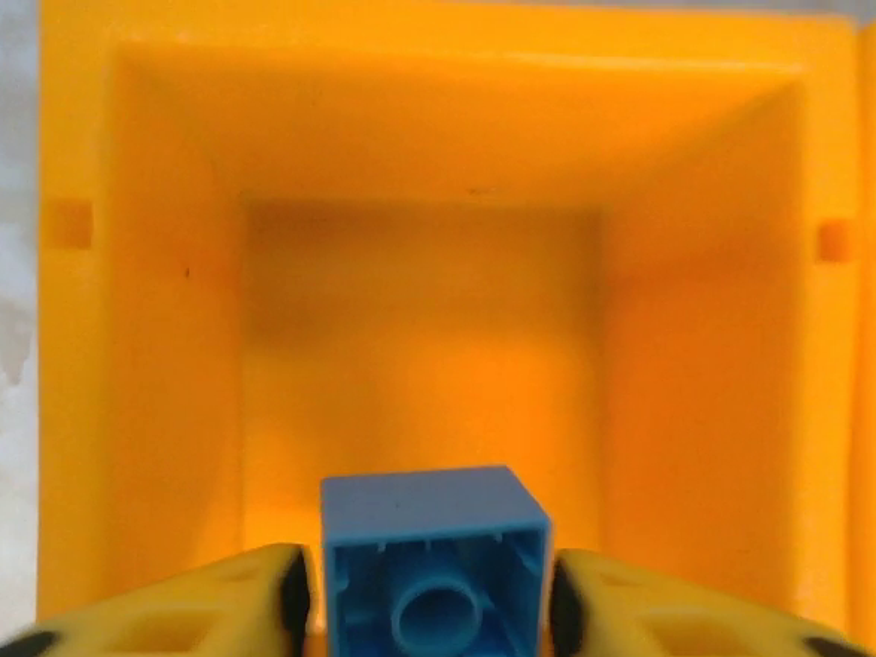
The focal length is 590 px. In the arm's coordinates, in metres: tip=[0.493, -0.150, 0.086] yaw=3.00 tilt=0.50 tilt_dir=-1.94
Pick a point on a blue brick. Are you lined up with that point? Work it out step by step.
Blue brick: pixel (432, 522)
Spot straight below the gripper: (430, 576)
Error right in the picture ~ -0.001 m
Error up in the picture ~ 0.011 m
Picture right, in the arm's axes = (cos(yaw), sin(yaw)) = (cos(3.00), sin(3.00)) = (-0.990, 0.141)
Picture up, in the arm's axes = (-sin(yaw), cos(yaw)) = (-0.141, -0.990)
Move = error right * picture right + error up * picture up = -0.001 * (-0.990, 0.141) + 0.011 * (-0.141, -0.990) = (-0.001, -0.011) m
Goal = tip + move = (0.493, -0.150) + (-0.001, -0.011) = (0.492, -0.161) m
Length of the move = sqrt((-0.001)**2 + (-0.011)**2) = 0.011 m
Lined up (within 0.02 m)? 0.011 < 0.02, so yes
